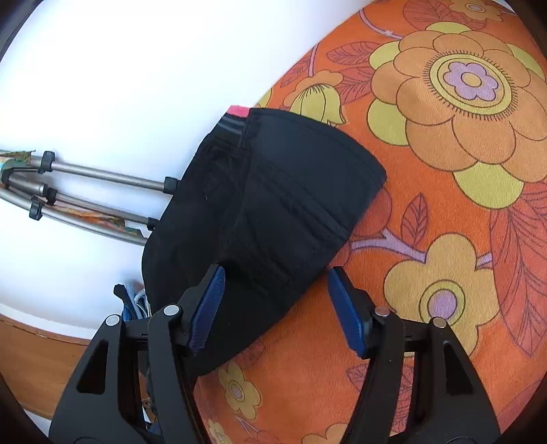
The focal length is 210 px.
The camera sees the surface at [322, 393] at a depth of 10.3 centimetres.
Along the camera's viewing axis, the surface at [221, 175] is 19.8 centimetres out.
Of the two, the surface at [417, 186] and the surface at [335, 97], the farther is the surface at [335, 97].
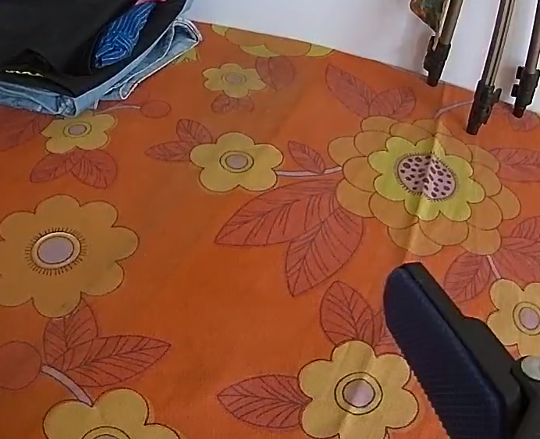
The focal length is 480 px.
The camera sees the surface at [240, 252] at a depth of 31.2 centimetres.
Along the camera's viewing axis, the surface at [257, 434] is 22.8 centimetres out.
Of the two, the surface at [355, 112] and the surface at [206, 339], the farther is the surface at [355, 112].
